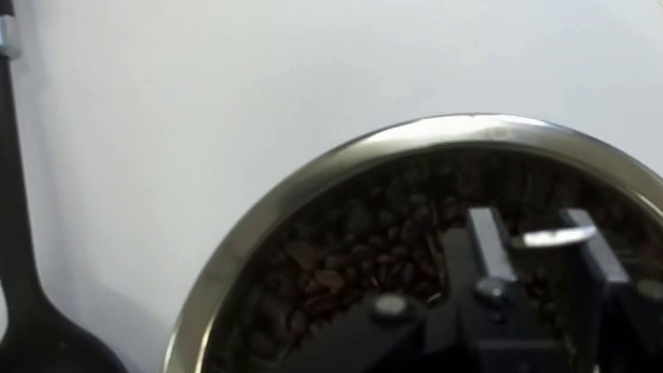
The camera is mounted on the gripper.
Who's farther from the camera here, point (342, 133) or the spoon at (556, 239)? Point (342, 133)
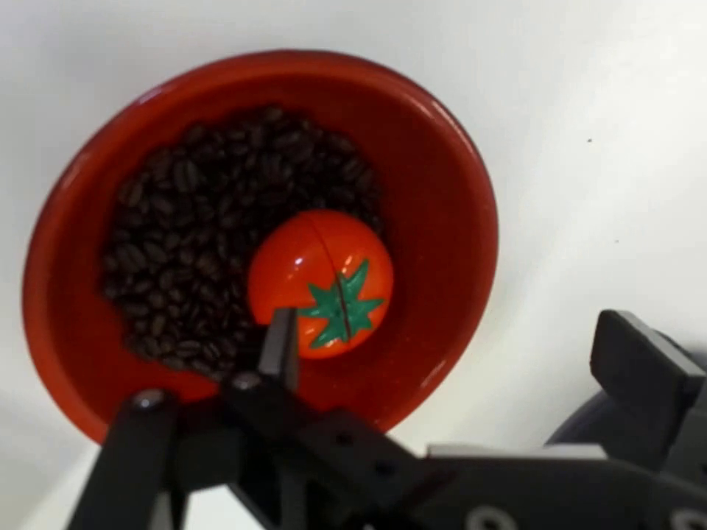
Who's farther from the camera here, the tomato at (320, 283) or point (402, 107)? The tomato at (320, 283)
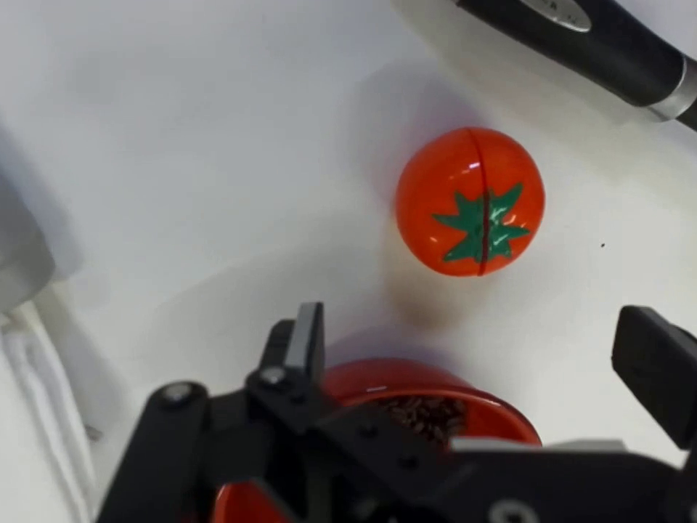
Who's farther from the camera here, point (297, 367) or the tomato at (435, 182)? The tomato at (435, 182)
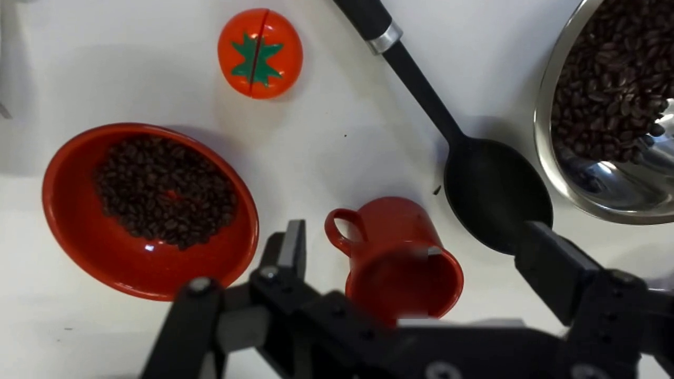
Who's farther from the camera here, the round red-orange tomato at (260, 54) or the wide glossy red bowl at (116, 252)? The wide glossy red bowl
